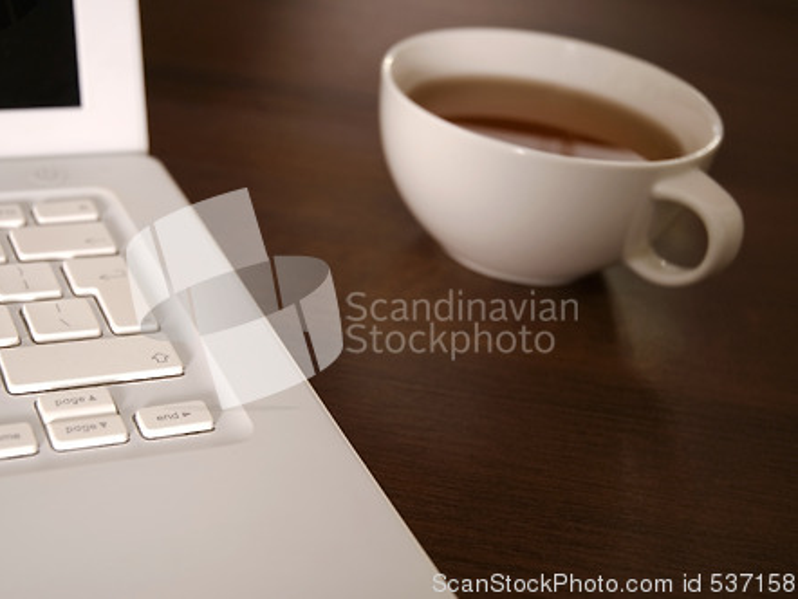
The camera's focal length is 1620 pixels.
Query: Measure the width of the cup handle @ (708, 215) from the image. I need it in cm.
Result: 2.8 centimeters
Query: Need the cup rim @ (533, 150)'s length. I need it in cm.
Result: 9.9 centimeters
Query: how long is the white teacup @ (540, 184) actually, not in the image
I need it in cm.
Result: 10.8 centimeters
Query: How long do you think the keyboard key @ (87, 363) is? I need it in cm.
Result: 4.3 centimeters
Query: What's your best estimate of how long the brown tea @ (546, 118) is? I need it in cm.
Result: 8.4 centimeters
Query: How far from the camera would you say the white teacup @ (540, 184) is? I need it in cm.
Result: 44.8 centimeters
